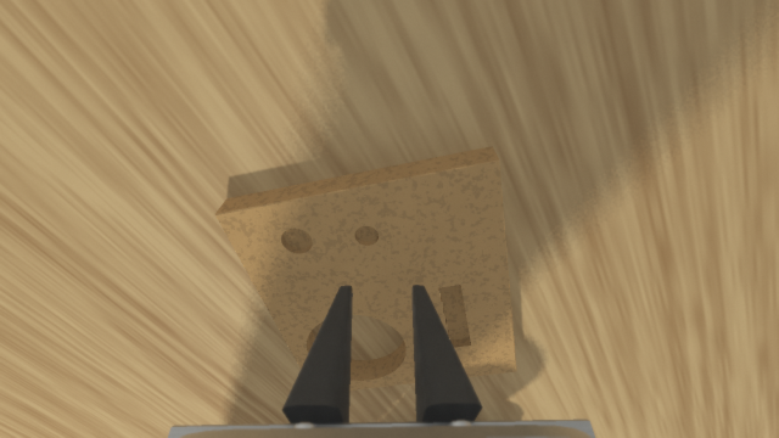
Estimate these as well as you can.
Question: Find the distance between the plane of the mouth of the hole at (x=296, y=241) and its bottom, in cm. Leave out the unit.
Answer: 0.4

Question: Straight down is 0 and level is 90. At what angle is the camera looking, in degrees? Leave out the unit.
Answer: 33

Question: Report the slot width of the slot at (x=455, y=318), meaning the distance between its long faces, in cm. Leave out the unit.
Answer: 1.1

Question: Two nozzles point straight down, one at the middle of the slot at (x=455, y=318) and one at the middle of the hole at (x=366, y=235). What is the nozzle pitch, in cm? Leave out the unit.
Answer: 6.7

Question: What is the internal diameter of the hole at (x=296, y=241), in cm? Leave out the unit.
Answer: 1.4

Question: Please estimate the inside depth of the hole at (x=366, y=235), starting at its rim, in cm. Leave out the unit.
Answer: 0.3

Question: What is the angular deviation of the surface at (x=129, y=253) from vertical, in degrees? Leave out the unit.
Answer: 90

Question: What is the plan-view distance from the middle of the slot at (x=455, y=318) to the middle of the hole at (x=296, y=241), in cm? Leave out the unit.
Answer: 8.8

